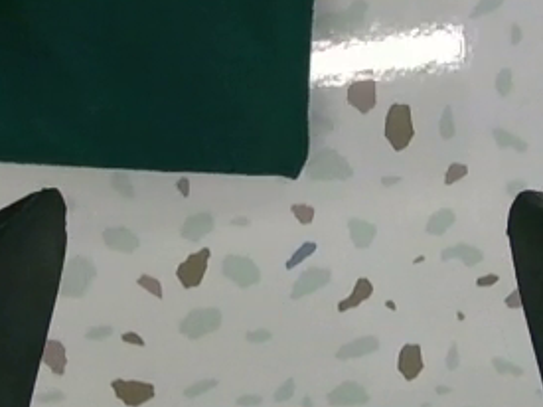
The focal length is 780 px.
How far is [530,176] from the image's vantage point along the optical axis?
13.24 inches

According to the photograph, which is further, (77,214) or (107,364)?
(107,364)

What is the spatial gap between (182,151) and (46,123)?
2.10 inches

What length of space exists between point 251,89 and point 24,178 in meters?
0.097

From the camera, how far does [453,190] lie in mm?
335

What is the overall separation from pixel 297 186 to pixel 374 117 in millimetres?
43

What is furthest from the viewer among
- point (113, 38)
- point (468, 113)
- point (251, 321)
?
point (251, 321)

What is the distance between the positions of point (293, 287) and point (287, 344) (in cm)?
3.0

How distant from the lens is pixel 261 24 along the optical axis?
0.954 feet

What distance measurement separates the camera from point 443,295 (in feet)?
1.179

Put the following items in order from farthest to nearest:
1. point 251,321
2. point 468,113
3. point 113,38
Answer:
1. point 251,321
2. point 468,113
3. point 113,38

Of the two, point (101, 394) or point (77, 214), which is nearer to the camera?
point (77, 214)

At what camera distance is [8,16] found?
0.920 ft

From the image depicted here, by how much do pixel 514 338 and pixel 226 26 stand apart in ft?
0.673

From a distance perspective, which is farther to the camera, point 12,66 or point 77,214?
point 77,214

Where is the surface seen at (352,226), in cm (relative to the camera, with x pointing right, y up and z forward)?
(3.5, -0.9, 33.7)

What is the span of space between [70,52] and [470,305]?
211 millimetres

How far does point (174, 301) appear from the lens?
1.131ft

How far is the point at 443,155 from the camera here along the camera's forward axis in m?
0.327

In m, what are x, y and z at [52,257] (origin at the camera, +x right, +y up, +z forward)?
(-0.040, -0.010, 0.146)

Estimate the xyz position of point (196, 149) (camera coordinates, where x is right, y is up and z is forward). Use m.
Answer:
(-0.030, 0.022, 0.311)

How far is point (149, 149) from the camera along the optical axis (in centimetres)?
30.9

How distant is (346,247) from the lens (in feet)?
1.122
